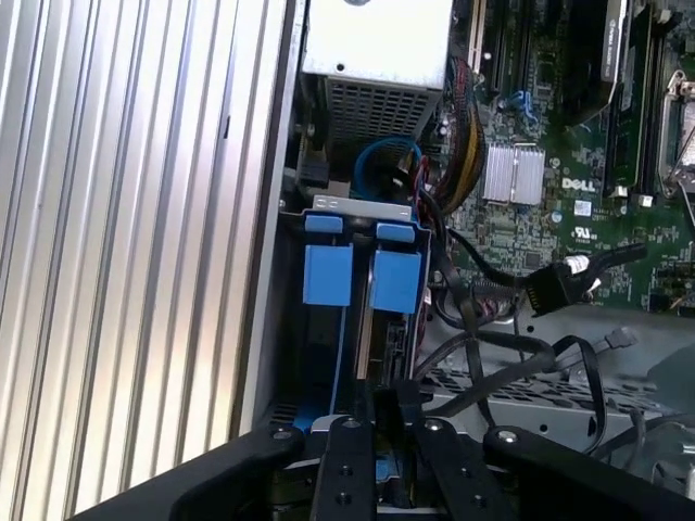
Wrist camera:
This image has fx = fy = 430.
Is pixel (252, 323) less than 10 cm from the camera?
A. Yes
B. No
B. No
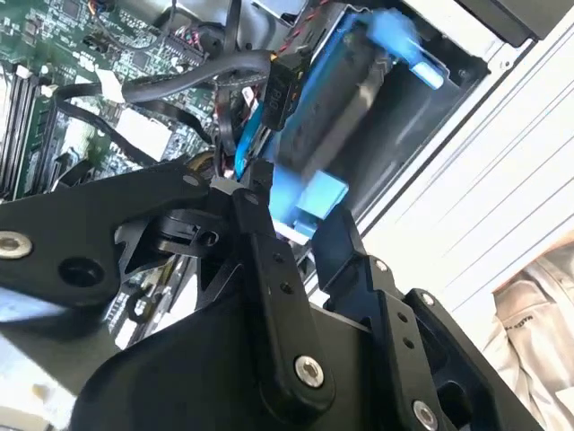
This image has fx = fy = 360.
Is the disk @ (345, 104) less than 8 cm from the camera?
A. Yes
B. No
B. No
